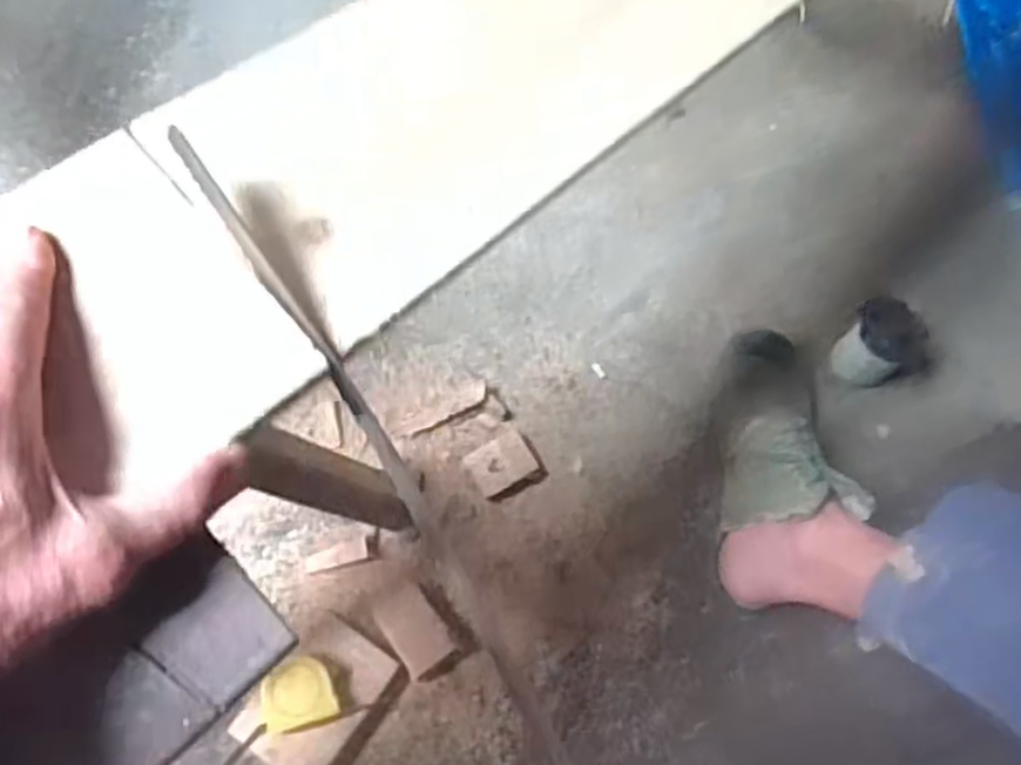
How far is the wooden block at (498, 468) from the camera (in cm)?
81.3
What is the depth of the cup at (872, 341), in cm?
82.7
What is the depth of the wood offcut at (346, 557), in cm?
78.3
